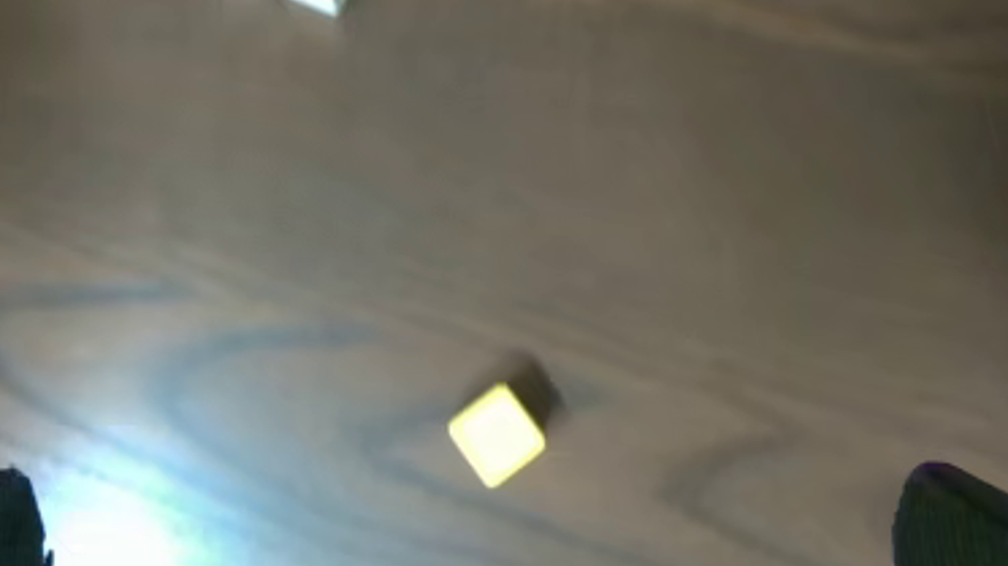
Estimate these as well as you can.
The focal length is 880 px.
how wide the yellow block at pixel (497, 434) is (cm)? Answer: Roughly 3.2 centimeters.
